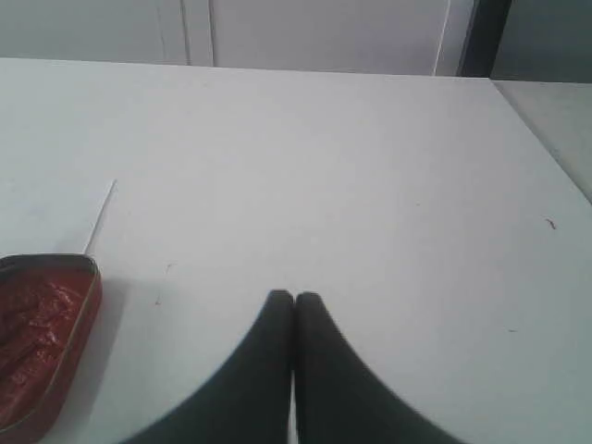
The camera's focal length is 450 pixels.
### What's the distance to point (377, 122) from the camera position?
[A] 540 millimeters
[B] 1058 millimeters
[A] 540 millimeters

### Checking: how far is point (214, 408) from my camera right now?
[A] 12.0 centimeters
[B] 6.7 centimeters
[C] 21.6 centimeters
[B] 6.7 centimeters

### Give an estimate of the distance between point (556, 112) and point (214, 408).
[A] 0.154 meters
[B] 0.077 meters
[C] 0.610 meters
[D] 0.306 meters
[C] 0.610 meters

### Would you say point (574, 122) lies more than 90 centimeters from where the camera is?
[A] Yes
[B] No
[B] No

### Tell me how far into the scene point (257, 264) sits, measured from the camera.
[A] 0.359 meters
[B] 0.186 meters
[A] 0.359 meters

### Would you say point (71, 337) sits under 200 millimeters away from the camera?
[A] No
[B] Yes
[A] No

